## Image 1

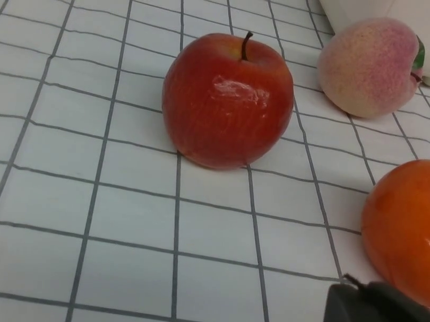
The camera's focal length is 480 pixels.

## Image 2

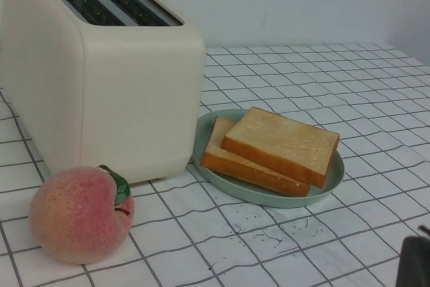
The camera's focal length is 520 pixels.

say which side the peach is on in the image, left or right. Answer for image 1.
right
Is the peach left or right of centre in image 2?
left
